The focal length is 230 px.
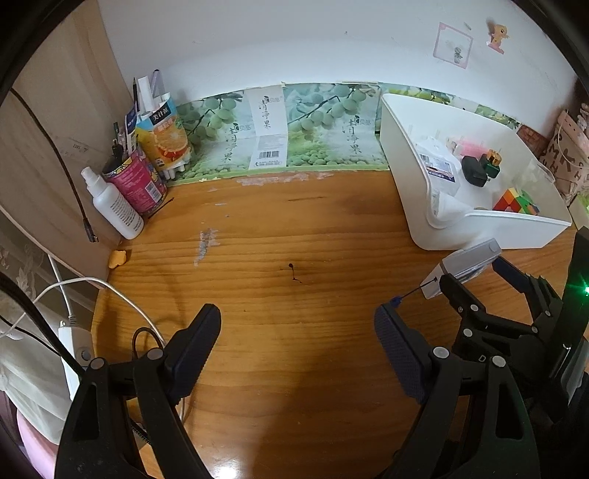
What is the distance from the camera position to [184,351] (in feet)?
0.239

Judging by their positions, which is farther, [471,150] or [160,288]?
[471,150]

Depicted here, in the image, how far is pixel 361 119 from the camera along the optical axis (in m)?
0.339

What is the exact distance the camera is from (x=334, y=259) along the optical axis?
24.2 cm

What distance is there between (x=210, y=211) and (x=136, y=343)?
0.662 feet

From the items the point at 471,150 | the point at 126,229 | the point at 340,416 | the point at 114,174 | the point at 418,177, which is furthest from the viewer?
the point at 471,150

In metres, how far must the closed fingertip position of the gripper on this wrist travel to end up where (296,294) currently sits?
0.096

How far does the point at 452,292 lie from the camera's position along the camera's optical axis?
0.147 metres

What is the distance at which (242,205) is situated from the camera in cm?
29.3

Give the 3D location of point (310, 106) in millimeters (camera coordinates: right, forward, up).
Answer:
(24, 324, 231)

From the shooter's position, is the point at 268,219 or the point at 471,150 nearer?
the point at 268,219

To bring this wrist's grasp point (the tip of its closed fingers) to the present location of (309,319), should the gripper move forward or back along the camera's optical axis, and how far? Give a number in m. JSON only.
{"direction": "forward", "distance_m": 0.081}

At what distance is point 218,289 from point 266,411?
0.138 meters

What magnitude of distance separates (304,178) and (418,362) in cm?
27.9

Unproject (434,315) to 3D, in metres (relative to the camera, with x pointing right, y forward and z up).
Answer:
(0.146, 0.197, -0.073)

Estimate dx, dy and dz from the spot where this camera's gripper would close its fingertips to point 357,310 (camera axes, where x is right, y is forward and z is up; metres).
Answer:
(0.061, 0.081, -0.028)

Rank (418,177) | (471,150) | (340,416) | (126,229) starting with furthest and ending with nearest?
1. (471,150)
2. (126,229)
3. (418,177)
4. (340,416)

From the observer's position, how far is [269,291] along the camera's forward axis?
230mm

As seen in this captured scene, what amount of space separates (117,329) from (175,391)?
0.251 meters

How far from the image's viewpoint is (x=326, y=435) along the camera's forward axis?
0.151 m

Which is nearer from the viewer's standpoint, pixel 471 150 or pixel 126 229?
pixel 126 229

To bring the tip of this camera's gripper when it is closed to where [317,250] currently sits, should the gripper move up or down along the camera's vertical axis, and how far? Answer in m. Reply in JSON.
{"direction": "up", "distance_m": 0.030}

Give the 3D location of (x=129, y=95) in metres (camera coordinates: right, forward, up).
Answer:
(-0.292, 0.249, 0.265)

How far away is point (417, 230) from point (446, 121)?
256mm

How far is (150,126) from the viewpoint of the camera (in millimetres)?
242

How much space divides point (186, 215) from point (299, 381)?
0.257 m

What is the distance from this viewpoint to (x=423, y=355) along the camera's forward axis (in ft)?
0.224
